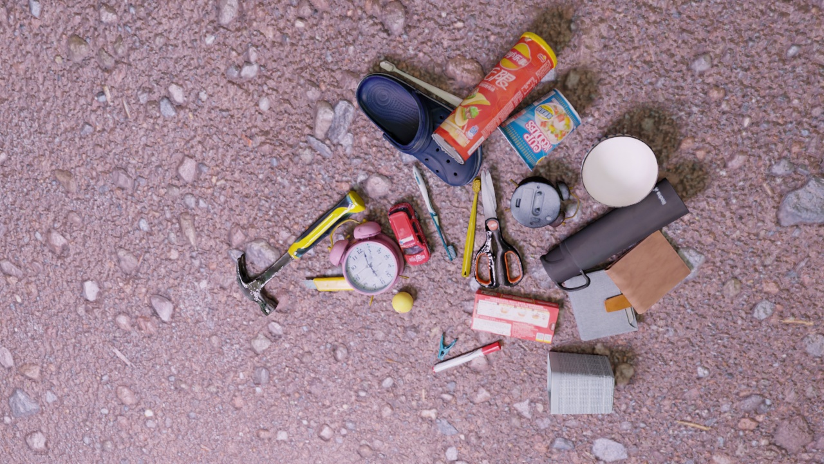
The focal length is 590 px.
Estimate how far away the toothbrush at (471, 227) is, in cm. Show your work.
Edge pixels: (478, 177), (464, 278)
True span across the view ≈ 18.2 cm
Span in pixels = sqrt((478 - 464)^2 + (278 - 177)^2) = 102 px
Distance from the camera = focal length * true span / span in pixels = 590 * 18.2 / 102 = 105.3 cm
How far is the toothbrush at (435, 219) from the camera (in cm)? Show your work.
Edge pixels: (413, 167), (454, 259)
True span across the view ≈ 18.1 cm
Span in pixels = sqrt((454 - 413)^2 + (259 - 167)^2) = 101 px
Distance from the camera = focal length * true span / span in pixels = 590 * 18.1 / 101 = 105.7 cm
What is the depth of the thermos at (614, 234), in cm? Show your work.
Edge pixels: (551, 280), (675, 191)
True span across the view ≈ 25.4 cm
Span in pixels = sqrt((675 - 551)^2 + (280 - 191)^2) = 153 px
Distance from the camera = focal length * true span / span in pixels = 590 * 25.4 / 153 = 97.9 cm
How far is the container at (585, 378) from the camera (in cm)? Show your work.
Edge pixels: (547, 382), (614, 382)
True span across the view ≈ 12.3 cm
Span in pixels = 614 - 547 = 67 px
Distance from the camera = focal length * true span / span in pixels = 590 * 12.3 / 67 = 108.3 cm
